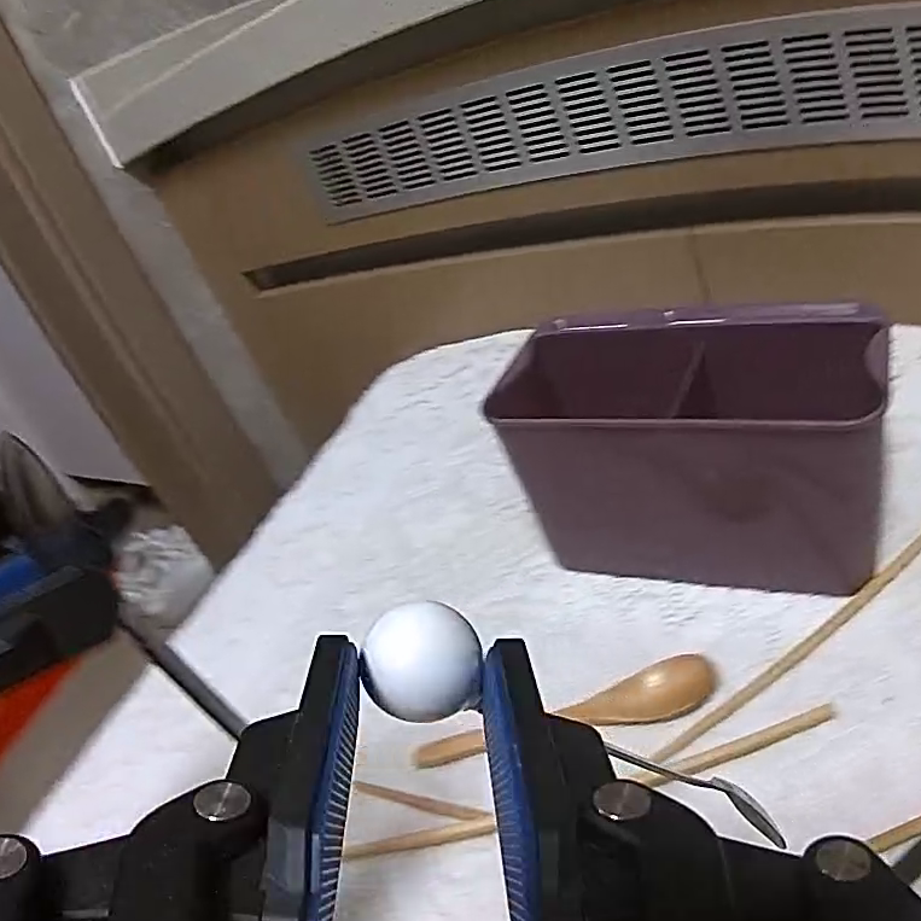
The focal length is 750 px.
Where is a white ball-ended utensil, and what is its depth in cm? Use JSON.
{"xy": [423, 662], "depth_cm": 11.4}
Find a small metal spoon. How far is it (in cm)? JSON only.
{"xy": [736, 798], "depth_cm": 26.0}
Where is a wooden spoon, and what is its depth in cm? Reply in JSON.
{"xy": [650, 689], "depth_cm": 30.4}
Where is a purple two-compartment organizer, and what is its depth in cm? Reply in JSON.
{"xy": [704, 490], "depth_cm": 31.1}
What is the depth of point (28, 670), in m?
0.135
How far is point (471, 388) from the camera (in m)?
0.585
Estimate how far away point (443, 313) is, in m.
0.621
